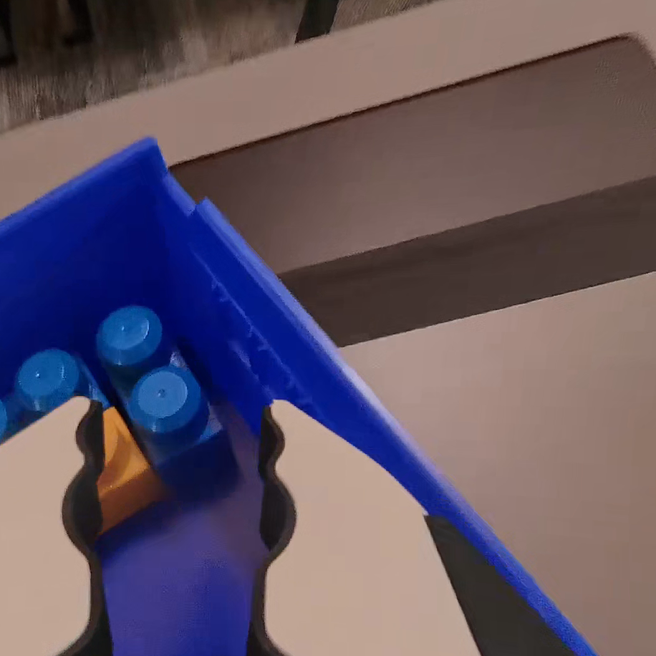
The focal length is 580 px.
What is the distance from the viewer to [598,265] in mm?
307

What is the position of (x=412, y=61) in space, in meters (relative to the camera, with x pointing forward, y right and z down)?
(0.375, 0.037, -0.136)

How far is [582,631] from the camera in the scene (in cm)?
22.1

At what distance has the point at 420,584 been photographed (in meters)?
0.08

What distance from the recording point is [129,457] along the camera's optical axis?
0.667 ft

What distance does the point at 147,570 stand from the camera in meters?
0.22

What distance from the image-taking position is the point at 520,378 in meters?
0.28

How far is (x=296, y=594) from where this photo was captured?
0.07 m

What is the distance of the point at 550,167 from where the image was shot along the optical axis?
1.103 feet

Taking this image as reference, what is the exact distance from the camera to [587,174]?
33.4cm

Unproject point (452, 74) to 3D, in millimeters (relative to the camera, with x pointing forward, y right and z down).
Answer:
(369, 57, -125)

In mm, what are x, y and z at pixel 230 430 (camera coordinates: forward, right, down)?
(255, -45, 49)
